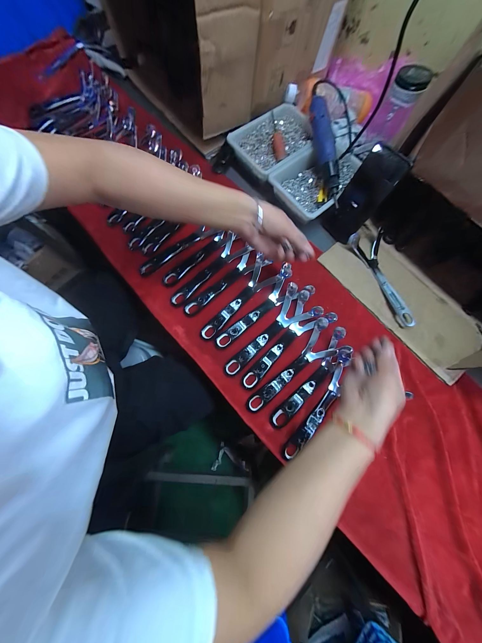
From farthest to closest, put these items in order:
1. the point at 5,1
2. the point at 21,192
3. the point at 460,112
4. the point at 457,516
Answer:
the point at 5,1, the point at 457,516, the point at 460,112, the point at 21,192

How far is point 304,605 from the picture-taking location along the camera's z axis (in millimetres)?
554

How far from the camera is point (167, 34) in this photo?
0.568m

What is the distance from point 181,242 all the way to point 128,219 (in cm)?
14.3

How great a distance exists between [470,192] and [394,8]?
0.484 meters

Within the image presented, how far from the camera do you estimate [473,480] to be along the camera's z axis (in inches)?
14.69

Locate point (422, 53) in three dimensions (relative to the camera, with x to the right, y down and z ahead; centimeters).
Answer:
(40.9, -60.3, 46.7)

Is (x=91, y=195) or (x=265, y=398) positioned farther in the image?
(x=265, y=398)

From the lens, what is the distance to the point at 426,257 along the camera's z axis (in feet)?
1.574

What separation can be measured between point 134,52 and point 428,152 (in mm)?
887

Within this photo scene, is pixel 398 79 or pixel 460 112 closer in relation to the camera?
pixel 460 112

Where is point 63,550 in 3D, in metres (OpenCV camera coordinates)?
(-0.122, 0.158, 0.143)

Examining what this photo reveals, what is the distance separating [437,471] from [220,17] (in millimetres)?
863

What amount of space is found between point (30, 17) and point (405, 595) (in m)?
1.551

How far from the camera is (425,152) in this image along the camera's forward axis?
0.330 meters

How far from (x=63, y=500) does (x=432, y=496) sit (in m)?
0.540

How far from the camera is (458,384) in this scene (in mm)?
406

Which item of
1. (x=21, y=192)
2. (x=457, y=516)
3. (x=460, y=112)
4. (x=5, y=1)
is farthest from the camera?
(x=5, y=1)

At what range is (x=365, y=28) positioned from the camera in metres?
0.492

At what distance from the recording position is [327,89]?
1.628 ft

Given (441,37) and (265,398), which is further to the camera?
(441,37)

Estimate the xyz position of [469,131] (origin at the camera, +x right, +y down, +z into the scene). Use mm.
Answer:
(317, -263, 287)

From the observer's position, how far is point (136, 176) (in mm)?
274
